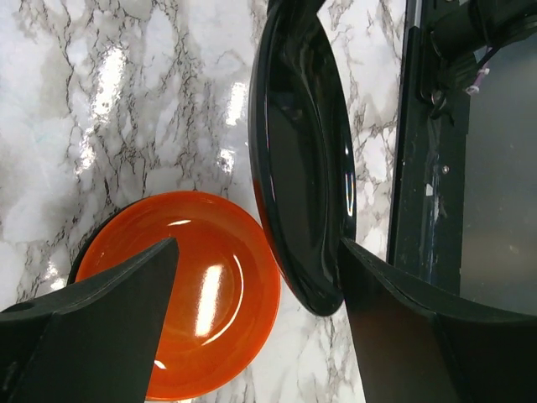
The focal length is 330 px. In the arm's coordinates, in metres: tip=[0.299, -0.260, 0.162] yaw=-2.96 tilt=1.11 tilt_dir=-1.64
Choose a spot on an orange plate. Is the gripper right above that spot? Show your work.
Orange plate: at (222, 308)
Going straight down, the gripper lands at: (256, 246)
Offset right in the picture ≈ 0.028 m, ignoring height (the point only appears left of the landing spot because of the viewpoint)
Offset up in the picture ≈ -0.043 m
Picture right, in the arm's axes = (cos(yaw), sin(yaw)) = (cos(-2.96), sin(-2.96)) = (-0.984, -0.181)
Picture up, in the arm's axes = (-sin(yaw), cos(yaw)) = (0.181, -0.984)
Move = offset right · picture right + offset up · picture up = 0.028 · (-0.984, -0.181) + (-0.043) · (0.181, -0.984) = (-0.035, 0.037) m
New position = tip + move = (0.299, -0.260) + (-0.035, 0.037) = (0.264, -0.223) m
Distance to move = √((-0.035)² + 0.037²) = 0.051 m
Lined up (within 0.02 m)? 0.051 ≥ 0.02, so no
